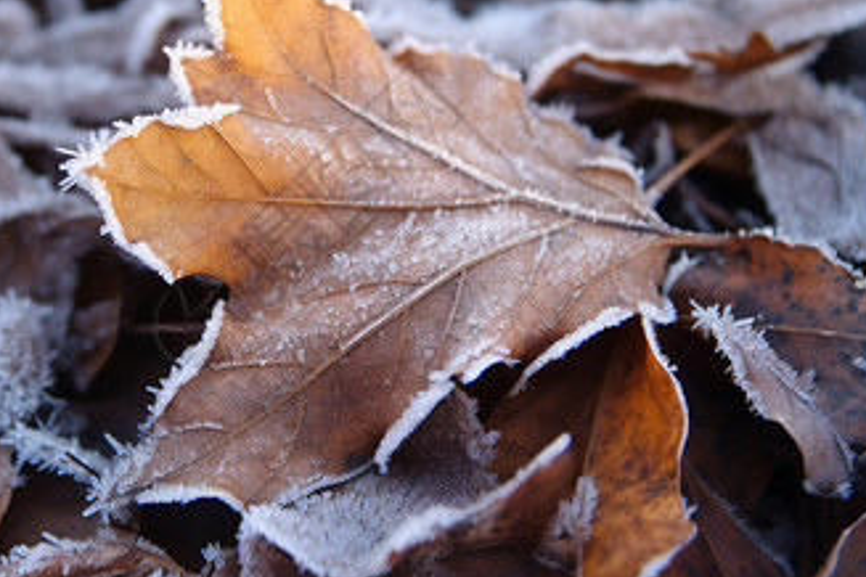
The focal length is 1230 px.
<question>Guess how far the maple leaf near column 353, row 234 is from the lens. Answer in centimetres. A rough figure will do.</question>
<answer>21 centimetres</answer>
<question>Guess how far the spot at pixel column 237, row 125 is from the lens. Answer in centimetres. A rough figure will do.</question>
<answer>20 centimetres</answer>
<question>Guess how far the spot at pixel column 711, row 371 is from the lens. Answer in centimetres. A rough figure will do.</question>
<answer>22 centimetres</answer>
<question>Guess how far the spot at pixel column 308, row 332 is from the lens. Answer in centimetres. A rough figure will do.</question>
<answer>20 centimetres</answer>
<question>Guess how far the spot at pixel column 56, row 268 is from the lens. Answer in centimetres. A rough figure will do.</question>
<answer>24 centimetres</answer>
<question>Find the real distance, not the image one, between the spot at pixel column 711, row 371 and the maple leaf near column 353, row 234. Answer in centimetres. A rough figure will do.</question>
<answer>7 centimetres</answer>
